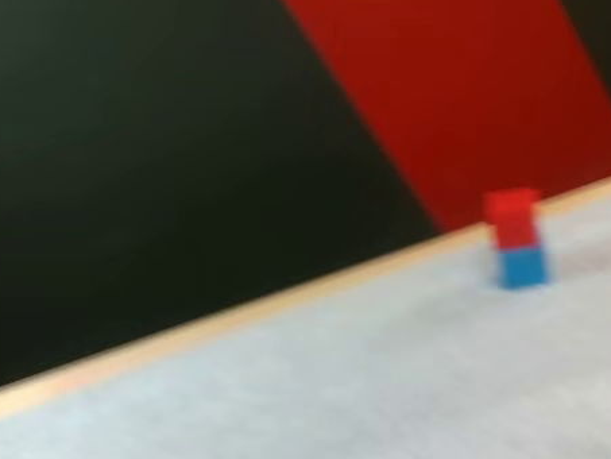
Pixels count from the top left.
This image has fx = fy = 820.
In this picture, how far from the camera is the blue cube?
701 millimetres.

How wide is the blue cube where the fingers would close on it?
36 millimetres.

